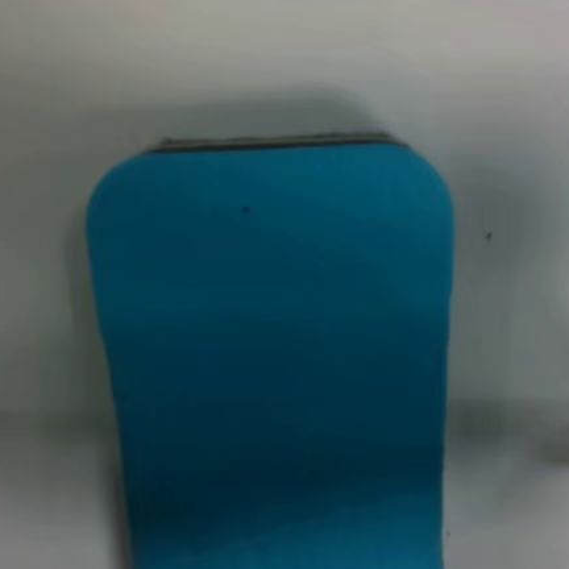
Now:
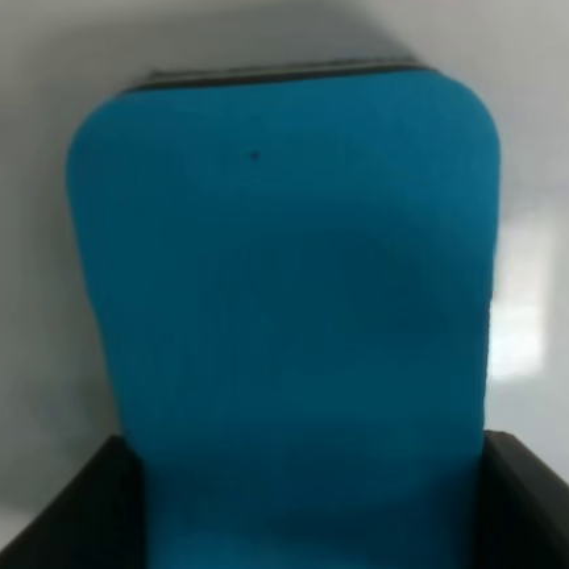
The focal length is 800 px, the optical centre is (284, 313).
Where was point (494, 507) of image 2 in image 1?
on the gripper
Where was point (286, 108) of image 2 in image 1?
moved
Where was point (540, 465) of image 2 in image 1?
on the gripper
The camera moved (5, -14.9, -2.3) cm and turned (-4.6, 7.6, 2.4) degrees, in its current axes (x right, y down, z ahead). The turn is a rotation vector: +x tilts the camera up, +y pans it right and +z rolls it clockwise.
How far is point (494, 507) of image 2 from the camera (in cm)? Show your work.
Match in image 1: it moves with the camera, so can't triangulate
Depth: about 11.7 cm
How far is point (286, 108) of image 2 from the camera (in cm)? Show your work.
Match in image 1: it moved, so can't triangulate
Depth: about 9.9 cm
